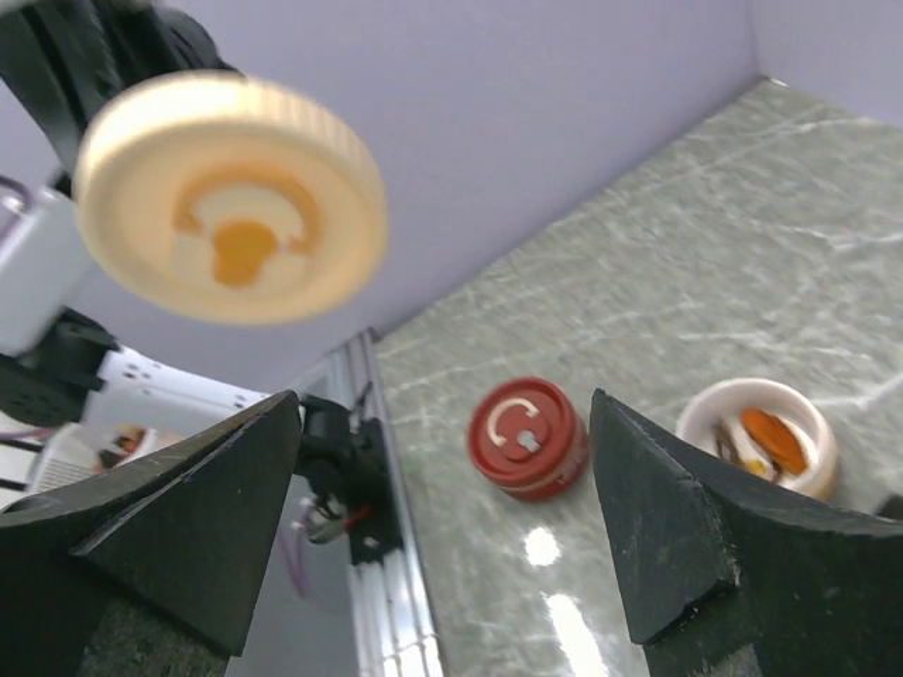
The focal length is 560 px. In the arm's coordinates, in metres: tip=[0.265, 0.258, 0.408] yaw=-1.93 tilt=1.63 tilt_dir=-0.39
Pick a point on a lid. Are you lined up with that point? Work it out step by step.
Lid: pixel (525, 422)
Where the gripper would land if it went straight down: below the image
Offset right in the image ≈ -0.115 m
Offset up in the image ≈ 0.235 m
Image right, in the arm's axes = (cos(yaw), sin(yaw)) = (cos(-1.93), sin(-1.93)) = (-0.352, -0.936)
Image up, in the arm's axes = (-sin(yaw), cos(yaw)) = (0.936, -0.352)
Move = offset right × image right + offset up × image up = -0.115 × (-0.352, -0.936) + 0.235 × (0.936, -0.352) = (0.260, 0.025) m
Goal = tip + move = (0.265, 0.258) + (0.260, 0.025) = (0.525, 0.283) m
Length of the move = √(0.260² + 0.025²) = 0.261 m
Lined up (within 0.02 m)? 0.261 ≥ 0.02, so no
